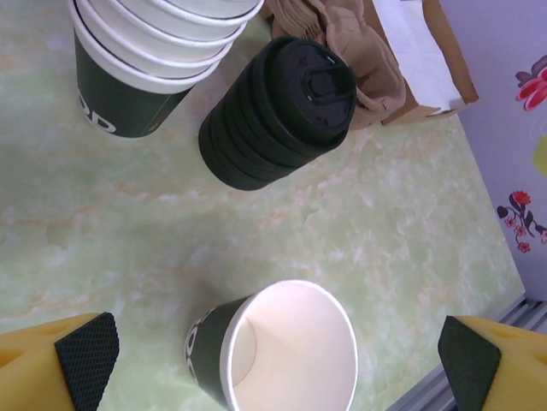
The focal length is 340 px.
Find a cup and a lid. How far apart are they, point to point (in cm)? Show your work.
Cup: at (276, 348), depth ≈ 26.5 cm
Lid: at (316, 85), depth ≈ 23.3 cm
Gap in the image plane ≈ 19.9 cm
Depth gap = 26.5 − 23.3 = 3.2 cm
Distance = √(gap in the image plane² + depth gap²) = √(19.9² + 3.2²) = 20.2 cm
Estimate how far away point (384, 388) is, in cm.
35.3
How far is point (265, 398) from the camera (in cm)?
25.1
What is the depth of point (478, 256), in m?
0.53
